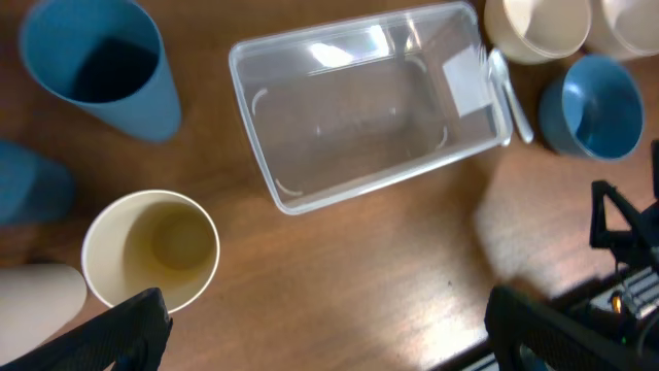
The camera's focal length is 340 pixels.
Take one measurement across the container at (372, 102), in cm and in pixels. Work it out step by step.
Physical span ≈ 18.8 cm
Edges: (345, 20), (397, 181)
Span in pixels = √((397 - 345)² + (181 - 20)²) = 169 px
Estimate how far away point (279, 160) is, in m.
0.438
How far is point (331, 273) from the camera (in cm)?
44.2
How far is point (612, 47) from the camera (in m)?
0.551
